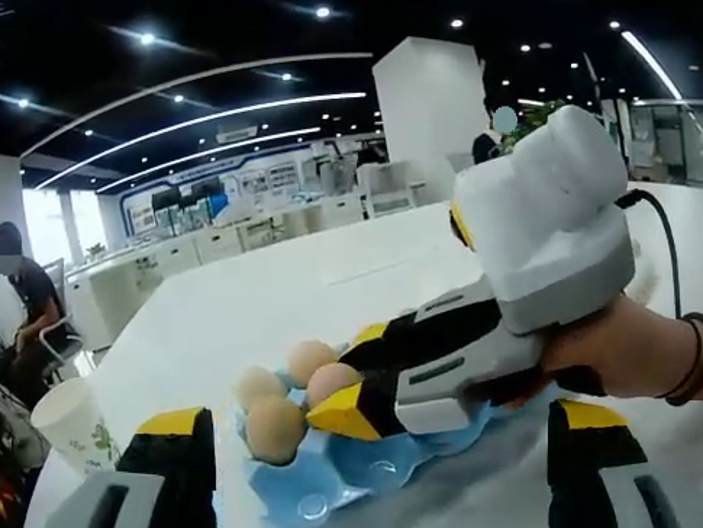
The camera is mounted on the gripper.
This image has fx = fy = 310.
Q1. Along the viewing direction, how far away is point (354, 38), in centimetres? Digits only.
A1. 320.0

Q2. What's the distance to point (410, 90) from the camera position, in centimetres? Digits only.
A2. 332.1

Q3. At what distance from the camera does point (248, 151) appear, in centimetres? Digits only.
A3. 584.0

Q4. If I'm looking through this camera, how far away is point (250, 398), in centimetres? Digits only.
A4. 20.1

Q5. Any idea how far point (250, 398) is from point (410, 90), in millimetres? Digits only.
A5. 3920

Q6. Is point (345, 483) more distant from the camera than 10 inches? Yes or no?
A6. no

